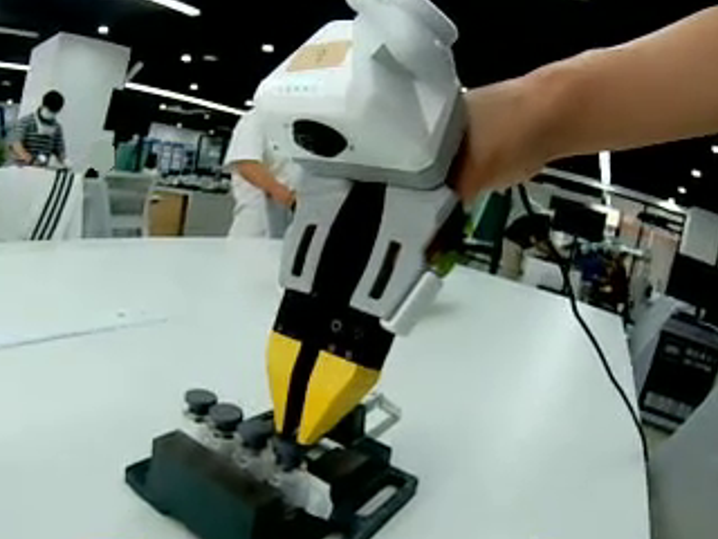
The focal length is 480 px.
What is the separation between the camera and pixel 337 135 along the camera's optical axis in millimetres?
184

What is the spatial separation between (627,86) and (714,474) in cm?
31.8

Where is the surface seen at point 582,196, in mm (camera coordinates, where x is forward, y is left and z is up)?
(5815, -2941, 1056)

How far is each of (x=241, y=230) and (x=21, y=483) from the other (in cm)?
154.9

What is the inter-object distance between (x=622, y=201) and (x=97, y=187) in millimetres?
6365

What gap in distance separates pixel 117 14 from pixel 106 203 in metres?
4.375

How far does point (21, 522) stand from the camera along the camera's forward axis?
0.609 feet

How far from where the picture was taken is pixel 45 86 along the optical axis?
12.961 ft

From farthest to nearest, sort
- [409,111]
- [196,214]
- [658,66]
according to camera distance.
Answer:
[196,214], [658,66], [409,111]

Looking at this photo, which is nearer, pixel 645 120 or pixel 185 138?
pixel 645 120

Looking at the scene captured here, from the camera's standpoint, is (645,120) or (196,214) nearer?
(645,120)

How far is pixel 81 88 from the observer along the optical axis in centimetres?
424.7

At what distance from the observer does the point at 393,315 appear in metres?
0.204

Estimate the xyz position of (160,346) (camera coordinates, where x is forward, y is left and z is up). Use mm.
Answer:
(484, 216, -80)

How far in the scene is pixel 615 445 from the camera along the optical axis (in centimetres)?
46.6

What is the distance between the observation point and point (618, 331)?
4.207ft

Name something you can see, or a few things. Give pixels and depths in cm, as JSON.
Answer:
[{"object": "vise", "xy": [272, 495], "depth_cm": 20.7}]

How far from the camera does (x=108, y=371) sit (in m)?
0.396
